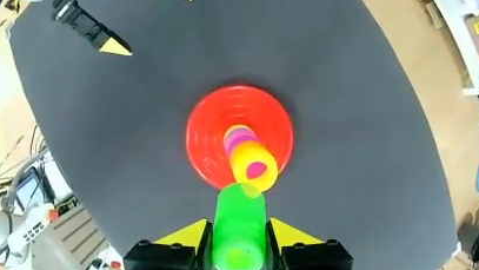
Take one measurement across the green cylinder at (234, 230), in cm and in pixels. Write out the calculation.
Actual size ~ 2.3 cm
Edges: (213, 230), (265, 230)
Apparent size = 265 - 213 = 52 px
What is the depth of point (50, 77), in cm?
37.1
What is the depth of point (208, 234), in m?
0.10
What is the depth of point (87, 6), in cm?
36.4
